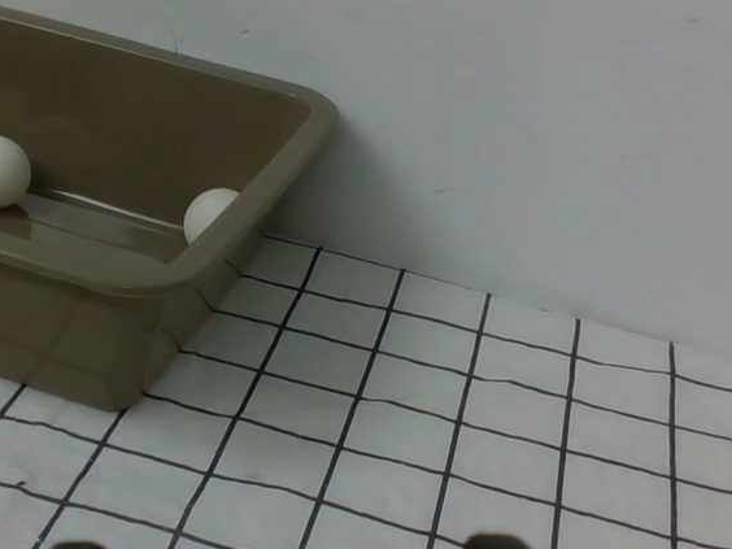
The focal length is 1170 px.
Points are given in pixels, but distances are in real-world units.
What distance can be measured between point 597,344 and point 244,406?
0.203 m

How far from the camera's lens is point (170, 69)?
1.872ft

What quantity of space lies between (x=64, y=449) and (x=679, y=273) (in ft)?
1.019

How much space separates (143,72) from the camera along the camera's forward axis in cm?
57.4

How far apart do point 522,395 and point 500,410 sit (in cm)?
2.0

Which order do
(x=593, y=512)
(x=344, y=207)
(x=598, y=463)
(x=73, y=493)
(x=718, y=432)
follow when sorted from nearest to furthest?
(x=73, y=493)
(x=593, y=512)
(x=598, y=463)
(x=718, y=432)
(x=344, y=207)

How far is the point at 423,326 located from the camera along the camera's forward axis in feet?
1.980

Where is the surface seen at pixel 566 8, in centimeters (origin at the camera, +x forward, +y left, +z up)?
(54.5, -8.9, 11.9)

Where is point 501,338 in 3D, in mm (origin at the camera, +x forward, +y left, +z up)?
(605, -68, -32)

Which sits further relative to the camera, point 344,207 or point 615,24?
point 344,207

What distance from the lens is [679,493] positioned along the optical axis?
1.672 feet

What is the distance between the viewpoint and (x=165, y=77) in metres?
0.573

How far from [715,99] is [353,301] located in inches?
7.65

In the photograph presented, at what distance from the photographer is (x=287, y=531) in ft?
1.442

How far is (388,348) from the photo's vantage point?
57.6cm

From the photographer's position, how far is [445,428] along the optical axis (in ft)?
1.711

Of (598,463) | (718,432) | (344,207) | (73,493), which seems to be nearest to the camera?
(73,493)

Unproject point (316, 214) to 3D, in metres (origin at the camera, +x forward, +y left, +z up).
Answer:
(0.609, 0.026, 0.031)

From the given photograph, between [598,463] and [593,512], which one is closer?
[593,512]

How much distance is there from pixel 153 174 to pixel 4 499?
0.220 m

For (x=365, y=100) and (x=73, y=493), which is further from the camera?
(x=365, y=100)

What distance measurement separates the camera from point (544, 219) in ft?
1.929

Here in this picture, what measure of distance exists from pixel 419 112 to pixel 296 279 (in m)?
0.110
